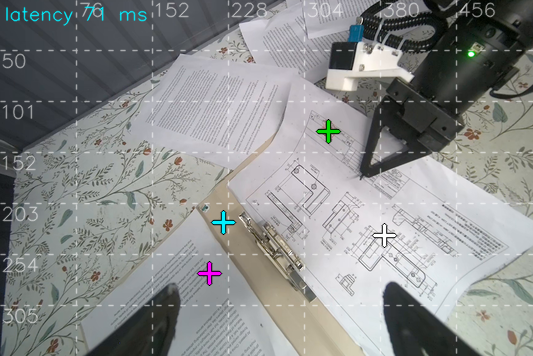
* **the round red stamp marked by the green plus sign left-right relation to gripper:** right
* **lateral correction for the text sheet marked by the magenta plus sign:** left 0.10 m
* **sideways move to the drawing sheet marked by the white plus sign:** right 0.13 m
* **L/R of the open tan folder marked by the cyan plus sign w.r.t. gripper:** left
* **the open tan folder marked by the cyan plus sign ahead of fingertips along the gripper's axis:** 0.18 m
